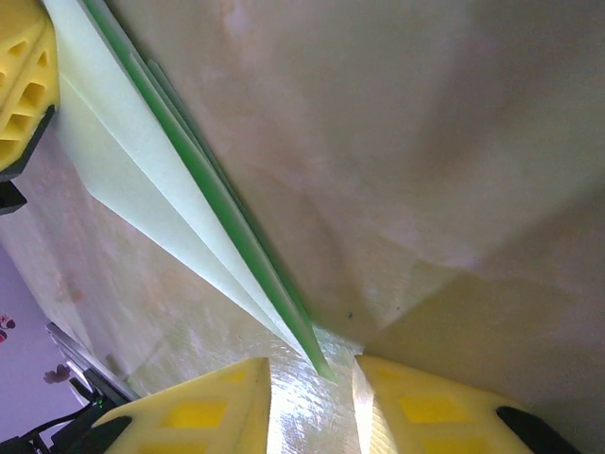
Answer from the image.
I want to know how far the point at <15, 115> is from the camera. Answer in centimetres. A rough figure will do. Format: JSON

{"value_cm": 13}

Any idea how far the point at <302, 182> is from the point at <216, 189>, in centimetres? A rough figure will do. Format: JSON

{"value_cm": 3}

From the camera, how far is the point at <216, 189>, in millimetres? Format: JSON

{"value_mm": 96}

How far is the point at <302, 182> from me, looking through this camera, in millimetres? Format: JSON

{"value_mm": 77}

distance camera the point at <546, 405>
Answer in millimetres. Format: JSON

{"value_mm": 63}

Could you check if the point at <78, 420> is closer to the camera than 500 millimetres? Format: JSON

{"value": true}

